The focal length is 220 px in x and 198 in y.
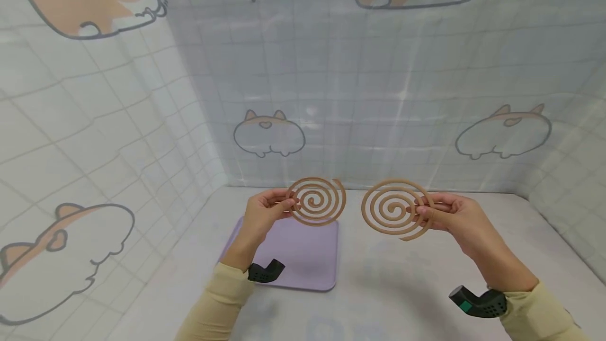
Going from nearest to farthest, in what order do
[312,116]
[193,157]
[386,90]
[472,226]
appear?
[472,226] → [386,90] → [312,116] → [193,157]

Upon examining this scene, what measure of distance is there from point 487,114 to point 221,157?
747mm

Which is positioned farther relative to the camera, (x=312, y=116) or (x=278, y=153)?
(x=278, y=153)

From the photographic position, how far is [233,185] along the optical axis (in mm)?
811

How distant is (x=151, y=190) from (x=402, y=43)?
2.103 ft

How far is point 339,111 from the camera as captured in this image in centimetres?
56.2

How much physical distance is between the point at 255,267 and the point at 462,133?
594 millimetres

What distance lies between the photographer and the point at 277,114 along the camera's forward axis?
22.75 inches

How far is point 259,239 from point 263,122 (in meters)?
0.355

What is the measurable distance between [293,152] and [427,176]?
415mm

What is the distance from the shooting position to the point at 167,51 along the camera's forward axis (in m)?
0.480

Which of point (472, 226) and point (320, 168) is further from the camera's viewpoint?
point (320, 168)

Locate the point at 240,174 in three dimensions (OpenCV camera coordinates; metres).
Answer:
(-0.245, 0.014, 0.762)

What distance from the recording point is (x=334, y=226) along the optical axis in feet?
2.021

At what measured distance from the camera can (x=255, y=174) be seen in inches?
29.69

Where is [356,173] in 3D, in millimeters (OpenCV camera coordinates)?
(141, 10, 688)

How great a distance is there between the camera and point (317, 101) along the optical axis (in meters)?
0.546

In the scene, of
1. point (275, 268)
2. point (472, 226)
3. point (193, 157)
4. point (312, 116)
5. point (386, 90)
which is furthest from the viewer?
point (193, 157)

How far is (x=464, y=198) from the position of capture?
13.14 inches

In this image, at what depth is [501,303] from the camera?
276 millimetres

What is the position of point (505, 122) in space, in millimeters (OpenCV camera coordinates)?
(468, -129, 531)

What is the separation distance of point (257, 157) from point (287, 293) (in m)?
0.422

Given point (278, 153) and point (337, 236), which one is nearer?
point (337, 236)
